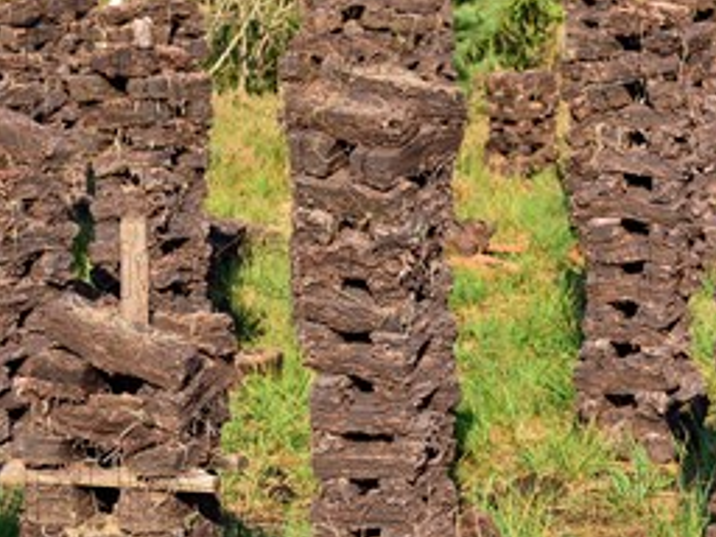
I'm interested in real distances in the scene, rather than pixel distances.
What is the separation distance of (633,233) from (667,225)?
0.84 ft

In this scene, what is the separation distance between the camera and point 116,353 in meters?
7.46

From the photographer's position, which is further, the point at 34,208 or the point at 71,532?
the point at 34,208

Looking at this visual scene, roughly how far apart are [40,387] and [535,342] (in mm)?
6581

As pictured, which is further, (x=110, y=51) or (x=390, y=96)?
(x=110, y=51)

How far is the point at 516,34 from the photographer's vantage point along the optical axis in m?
26.8

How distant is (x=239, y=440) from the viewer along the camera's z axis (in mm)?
11657

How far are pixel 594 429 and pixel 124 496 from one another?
4.59m

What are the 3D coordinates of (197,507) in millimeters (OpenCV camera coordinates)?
(-634, 943, 7801)

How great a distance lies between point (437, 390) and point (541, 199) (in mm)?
10136

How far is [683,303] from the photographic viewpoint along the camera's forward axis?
11.9 metres

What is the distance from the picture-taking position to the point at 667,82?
13.3 metres

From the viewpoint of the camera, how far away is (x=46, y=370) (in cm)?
759

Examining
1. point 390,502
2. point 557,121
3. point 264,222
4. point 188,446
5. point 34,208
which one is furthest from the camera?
point 557,121

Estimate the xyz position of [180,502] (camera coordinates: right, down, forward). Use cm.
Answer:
(-69, 91, 768)

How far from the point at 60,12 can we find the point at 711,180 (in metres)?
5.45

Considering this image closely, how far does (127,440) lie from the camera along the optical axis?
24.8 ft

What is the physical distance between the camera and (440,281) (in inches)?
362

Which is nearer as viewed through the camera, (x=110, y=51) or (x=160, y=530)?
(x=160, y=530)

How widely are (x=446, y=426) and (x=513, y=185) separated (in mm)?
10858

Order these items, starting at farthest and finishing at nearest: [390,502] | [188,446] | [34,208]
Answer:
[34,208] > [390,502] > [188,446]

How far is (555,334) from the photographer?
45.3 ft

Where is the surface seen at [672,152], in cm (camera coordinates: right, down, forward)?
(200, -74, 1275)
